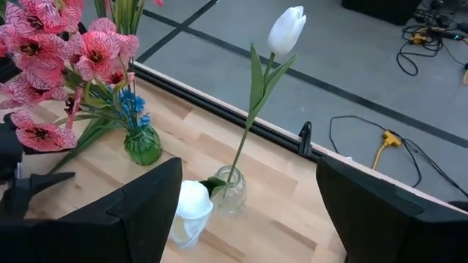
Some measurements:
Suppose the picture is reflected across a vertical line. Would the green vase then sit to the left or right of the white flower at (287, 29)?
Right.
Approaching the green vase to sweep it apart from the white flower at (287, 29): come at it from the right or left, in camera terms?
Right.
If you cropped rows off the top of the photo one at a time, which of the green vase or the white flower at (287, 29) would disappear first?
The white flower.
